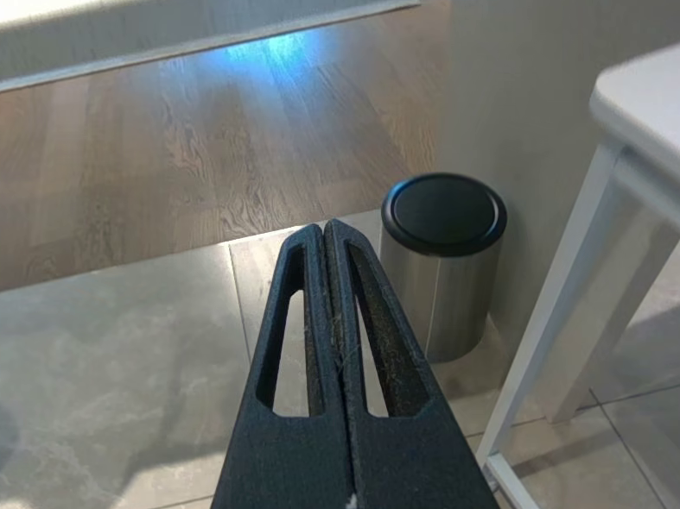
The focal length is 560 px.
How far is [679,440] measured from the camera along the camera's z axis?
98.4 cm

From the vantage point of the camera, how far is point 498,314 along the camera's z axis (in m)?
1.093

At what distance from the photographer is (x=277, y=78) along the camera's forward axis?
180.3 centimetres

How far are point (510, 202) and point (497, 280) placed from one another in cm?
17.1

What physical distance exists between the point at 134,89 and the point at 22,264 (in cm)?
78.2

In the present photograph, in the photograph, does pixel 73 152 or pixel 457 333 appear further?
pixel 73 152

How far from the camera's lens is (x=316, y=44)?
1.937 m

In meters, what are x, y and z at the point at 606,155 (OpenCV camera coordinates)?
(0.198, -0.074, 0.436)

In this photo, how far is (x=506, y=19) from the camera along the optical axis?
853 mm

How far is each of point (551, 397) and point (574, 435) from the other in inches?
3.18

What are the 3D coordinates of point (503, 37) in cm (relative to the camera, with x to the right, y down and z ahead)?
(24.7, -33.1, 87.6)

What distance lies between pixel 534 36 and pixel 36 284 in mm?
1142

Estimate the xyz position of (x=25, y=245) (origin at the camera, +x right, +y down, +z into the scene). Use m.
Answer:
(-0.798, -0.024, 1.328)

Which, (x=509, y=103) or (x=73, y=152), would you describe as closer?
(x=509, y=103)

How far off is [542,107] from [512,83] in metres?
0.086

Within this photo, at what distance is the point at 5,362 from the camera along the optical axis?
3.609ft

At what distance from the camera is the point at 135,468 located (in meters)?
0.953

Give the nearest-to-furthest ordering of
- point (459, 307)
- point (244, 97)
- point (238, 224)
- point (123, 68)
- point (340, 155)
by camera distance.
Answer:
1. point (459, 307)
2. point (238, 224)
3. point (340, 155)
4. point (244, 97)
5. point (123, 68)

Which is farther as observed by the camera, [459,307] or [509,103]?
[459,307]

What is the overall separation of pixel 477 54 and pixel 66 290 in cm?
99.8

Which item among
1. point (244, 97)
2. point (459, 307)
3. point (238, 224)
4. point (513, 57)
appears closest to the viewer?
point (513, 57)

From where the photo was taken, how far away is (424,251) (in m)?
0.899

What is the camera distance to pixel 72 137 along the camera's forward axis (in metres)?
1.627
